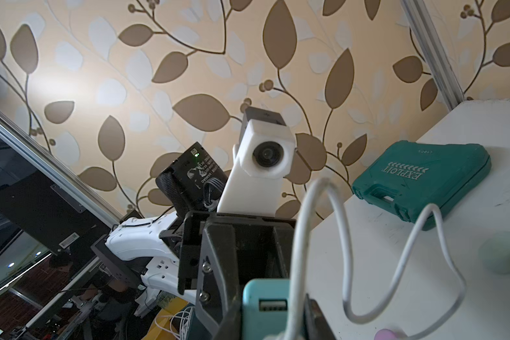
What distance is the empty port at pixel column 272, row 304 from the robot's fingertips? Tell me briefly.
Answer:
1.0 cm from the fingertips.
